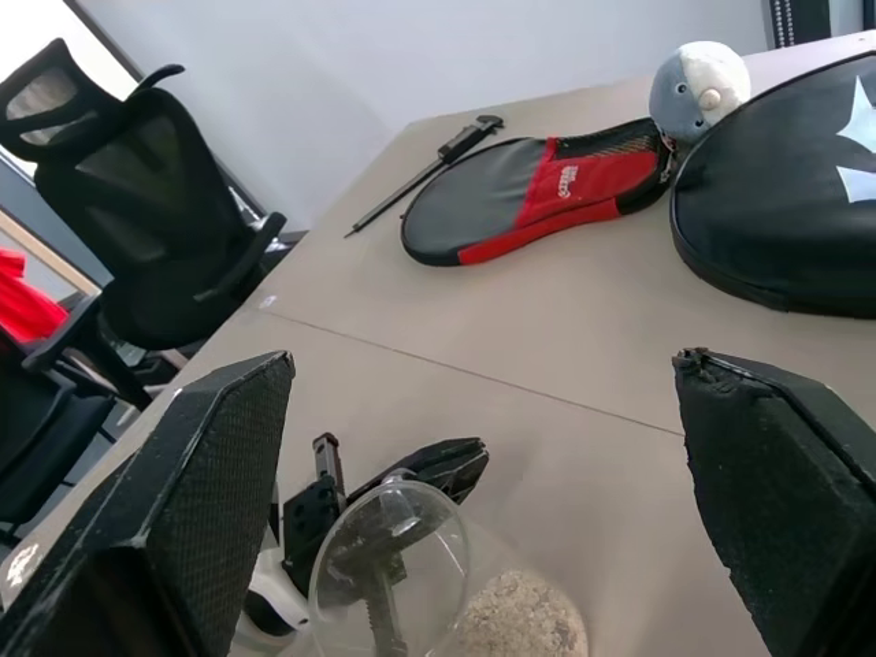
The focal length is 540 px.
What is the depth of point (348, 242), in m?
0.68
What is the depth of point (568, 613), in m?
0.24
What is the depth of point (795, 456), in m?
0.07
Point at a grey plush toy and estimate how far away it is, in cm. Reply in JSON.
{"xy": [704, 81], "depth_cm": 40.1}
